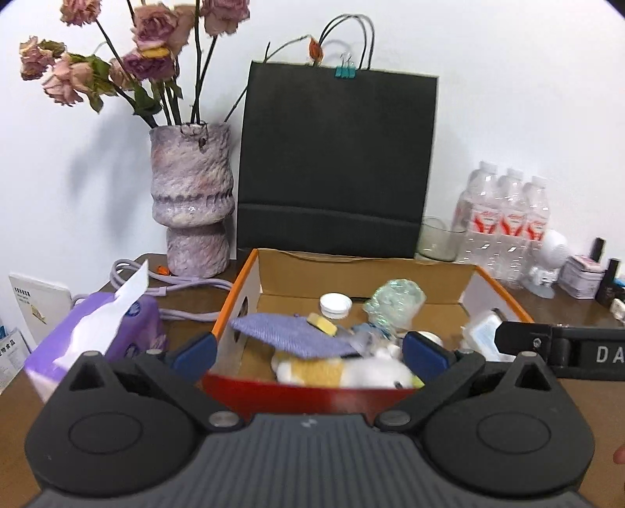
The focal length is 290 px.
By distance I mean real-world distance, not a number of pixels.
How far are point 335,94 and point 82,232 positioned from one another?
635 millimetres

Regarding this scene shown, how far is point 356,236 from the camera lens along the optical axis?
39.2 cm

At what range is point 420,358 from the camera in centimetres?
11.9

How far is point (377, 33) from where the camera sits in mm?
362

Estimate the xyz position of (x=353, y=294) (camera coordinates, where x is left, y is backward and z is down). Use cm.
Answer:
(-6.2, -41.2, 4.5)

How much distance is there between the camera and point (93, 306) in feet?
0.778

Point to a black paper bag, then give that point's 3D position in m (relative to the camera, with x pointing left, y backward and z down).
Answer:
(336, 164), at (-0.034, -0.362, -0.127)

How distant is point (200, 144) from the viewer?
0.348m

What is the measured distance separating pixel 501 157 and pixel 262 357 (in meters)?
0.520

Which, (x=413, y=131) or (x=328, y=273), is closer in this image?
(x=413, y=131)

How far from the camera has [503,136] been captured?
1.358ft

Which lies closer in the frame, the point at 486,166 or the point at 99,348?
the point at 99,348

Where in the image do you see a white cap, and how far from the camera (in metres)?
(335, 305), 0.377 metres

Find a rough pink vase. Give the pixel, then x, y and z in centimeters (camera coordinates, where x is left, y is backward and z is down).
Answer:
[193, 199], at (16.2, -37.8, -8.8)

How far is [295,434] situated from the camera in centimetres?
5.4

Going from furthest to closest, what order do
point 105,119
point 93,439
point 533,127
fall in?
point 105,119 > point 533,127 > point 93,439

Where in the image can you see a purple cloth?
(289, 332)

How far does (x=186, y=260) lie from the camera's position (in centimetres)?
42.5

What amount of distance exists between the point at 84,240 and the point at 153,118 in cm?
41.3

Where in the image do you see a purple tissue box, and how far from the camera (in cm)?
[98, 332], 17.9 cm

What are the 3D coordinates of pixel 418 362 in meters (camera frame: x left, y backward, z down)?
(-0.049, -0.120, 0.045)

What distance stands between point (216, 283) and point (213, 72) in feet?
1.178
